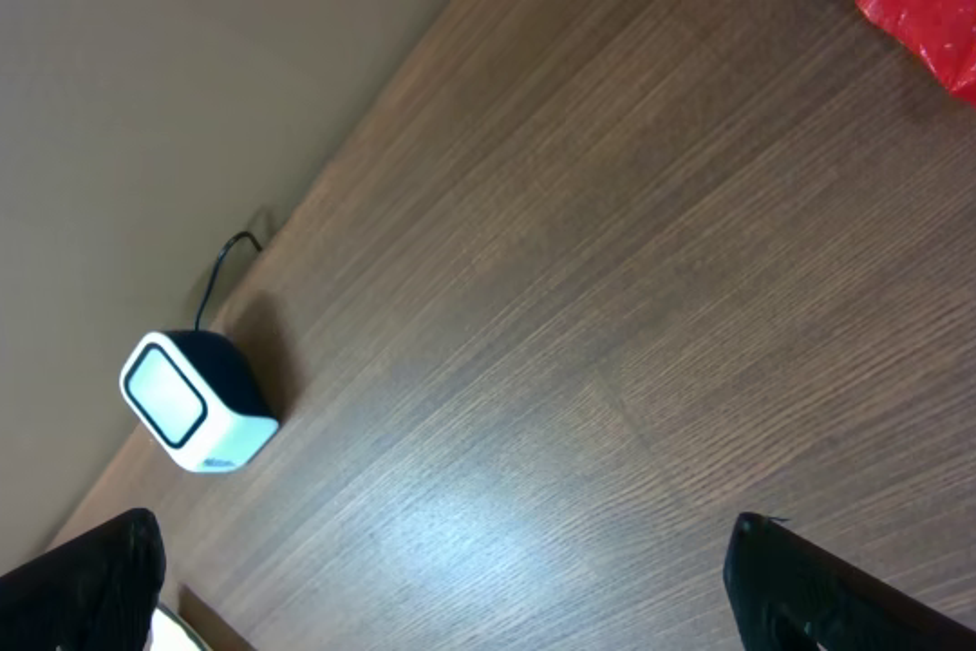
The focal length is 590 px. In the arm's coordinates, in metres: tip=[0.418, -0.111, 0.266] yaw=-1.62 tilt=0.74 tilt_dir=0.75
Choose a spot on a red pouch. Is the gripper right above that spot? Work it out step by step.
Red pouch: at (966, 35)
Going straight down, the gripper lands at: (719, 415)
Gap right in the image ~ 0.107 m
Gap up in the image ~ 0.174 m
Image right, in the arm's axes = (cos(yaw), sin(yaw)) = (cos(-1.62), sin(-1.62)) = (-0.049, -0.999)
Image up, in the arm's axes = (-sin(yaw), cos(yaw)) = (0.999, -0.049)
Move = gap right * image right + gap up * image up = 0.107 * (-0.049, -0.999) + 0.174 * (0.999, -0.049) = (0.169, -0.115) m
Goal = tip + move = (0.418, -0.111) + (0.169, -0.115) = (0.587, -0.226) m
Distance to move = sqrt(0.169**2 + (-0.115)**2) = 0.204 m
Lined up (within 0.02 m)? 0.204 >= 0.02, so no
